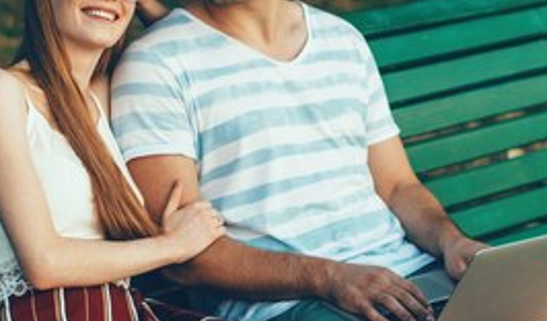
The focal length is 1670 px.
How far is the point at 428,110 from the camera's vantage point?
4.78m

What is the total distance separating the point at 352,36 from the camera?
4.24m

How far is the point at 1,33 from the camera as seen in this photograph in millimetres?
8155

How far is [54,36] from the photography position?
3608 mm

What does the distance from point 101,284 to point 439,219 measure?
97 centimetres

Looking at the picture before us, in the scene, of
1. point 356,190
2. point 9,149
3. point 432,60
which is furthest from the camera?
point 432,60

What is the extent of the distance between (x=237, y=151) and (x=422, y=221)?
22.0 inches

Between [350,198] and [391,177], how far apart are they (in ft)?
0.90

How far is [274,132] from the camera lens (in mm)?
3902

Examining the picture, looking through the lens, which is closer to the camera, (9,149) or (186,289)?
(9,149)

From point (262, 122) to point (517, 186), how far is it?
1245 millimetres

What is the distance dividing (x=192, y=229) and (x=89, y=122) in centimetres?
33

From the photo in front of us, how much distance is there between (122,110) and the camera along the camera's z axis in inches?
149

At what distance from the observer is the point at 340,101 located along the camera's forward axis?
13.4ft

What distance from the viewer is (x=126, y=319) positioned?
3.57 m

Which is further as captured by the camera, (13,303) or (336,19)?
(336,19)

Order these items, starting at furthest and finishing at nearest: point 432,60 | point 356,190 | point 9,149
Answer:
point 432,60
point 356,190
point 9,149

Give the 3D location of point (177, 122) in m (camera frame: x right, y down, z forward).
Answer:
(-0.22, -0.09, 3.82)

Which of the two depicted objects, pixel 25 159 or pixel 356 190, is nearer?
pixel 25 159

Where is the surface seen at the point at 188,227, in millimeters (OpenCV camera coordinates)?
(-188, 147, 3685)

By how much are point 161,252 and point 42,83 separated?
443mm

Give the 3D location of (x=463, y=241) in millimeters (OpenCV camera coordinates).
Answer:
(455, 194, 4006)

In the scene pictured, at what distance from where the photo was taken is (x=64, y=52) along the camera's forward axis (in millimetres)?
3627
